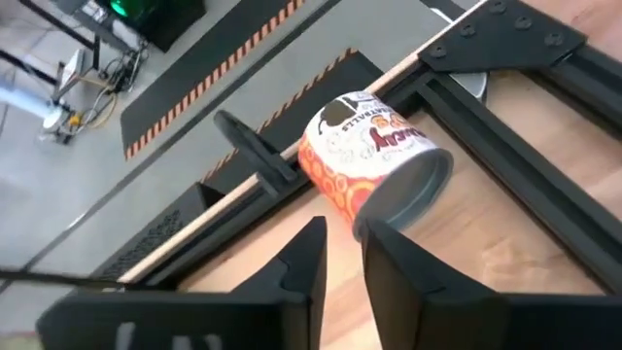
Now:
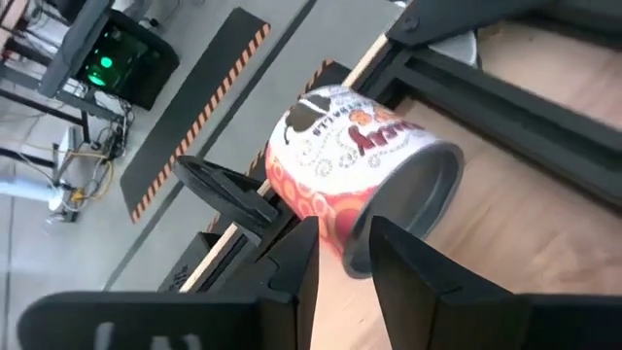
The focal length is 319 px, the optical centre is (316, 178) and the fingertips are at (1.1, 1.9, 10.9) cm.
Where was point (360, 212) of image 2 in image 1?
[371, 192]
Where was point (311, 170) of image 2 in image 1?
[337, 157]
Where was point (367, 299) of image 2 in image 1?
[356, 254]
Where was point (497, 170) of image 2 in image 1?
[474, 182]
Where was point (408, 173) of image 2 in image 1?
[411, 167]
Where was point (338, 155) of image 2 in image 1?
[360, 148]
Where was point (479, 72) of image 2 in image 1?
[483, 107]
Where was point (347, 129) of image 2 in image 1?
[368, 129]
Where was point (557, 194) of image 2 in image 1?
[512, 211]
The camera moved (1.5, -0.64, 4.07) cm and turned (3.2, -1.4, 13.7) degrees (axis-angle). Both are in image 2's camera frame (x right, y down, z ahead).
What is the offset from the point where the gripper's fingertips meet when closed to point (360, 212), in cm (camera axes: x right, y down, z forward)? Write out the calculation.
Same point in image 1: (371, 192)
Lens distortion: small, but the parallax is too slight for a reliable depth
Estimated depth ≈ 9.9 cm
Right of the camera = (x - centre x) × depth / focal length = (360 - 316) × 9.9 / 319 = 1.4 cm
Down from the camera = (y - centre y) × depth / focal length = (212 - 178) × 9.9 / 319 = 1.1 cm
From the fingertips = (right, down, depth) - fingertips = (1.4, 1.1, 9.9) - (1.1, 1.9, 10.9) = (0.3, -0.8, -1.0) cm
Is that point where the fingertips would close? maybe
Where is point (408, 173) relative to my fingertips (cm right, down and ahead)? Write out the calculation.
Same point in image 1: (411, 167)
Lens distortion: small, but the parallax is too slight for a reliable depth
Estimated depth ≈ 12.5 cm
Right of the camera = (x - centre x) × depth / focal length = (408 - 316) × 12.5 / 319 = 3.6 cm
Down from the camera = (y - centre y) × depth / focal length = (173 - 178) × 12.5 / 319 = -0.2 cm
From the fingertips = (right, down, depth) - fingertips = (3.6, -0.2, 12.5) - (1.1, 1.9, 10.9) = (2.5, -2.1, 1.6) cm
Is that point where the fingertips would close? no
